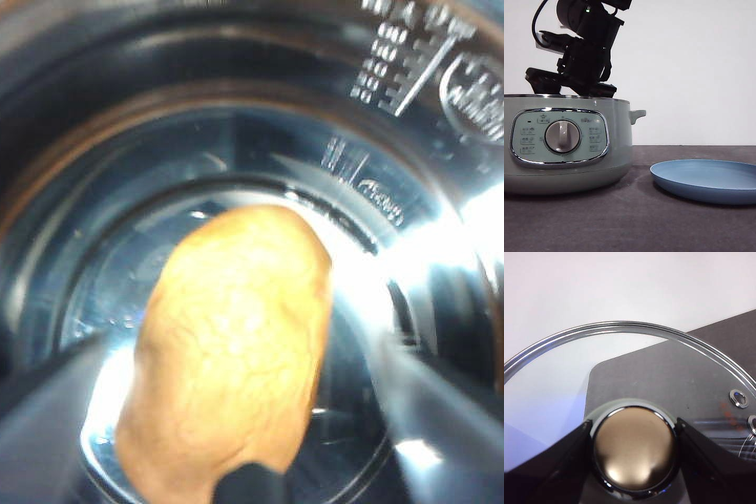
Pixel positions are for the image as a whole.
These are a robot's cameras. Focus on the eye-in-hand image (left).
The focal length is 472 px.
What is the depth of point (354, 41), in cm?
13.0
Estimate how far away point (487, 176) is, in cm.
14.0
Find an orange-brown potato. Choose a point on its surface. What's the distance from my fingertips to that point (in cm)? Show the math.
Where the fingertips would meet: pixel (244, 341), depth ≈ 13.4 cm
Orange-brown potato: pixel (236, 326), depth ≈ 10.5 cm
Forward = object depth - fingertip depth = 10.5 - 13.4 = -2.9 cm
Right of the fingertips ≈ -0.2 cm
Down from the fingertips ≈ -0.9 cm
Straight-line distance = √(forward² + right² + down²) = √((-2.9)² + (-0.2)² + (-0.9)²) = 3.0 cm
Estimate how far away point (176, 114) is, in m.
0.17
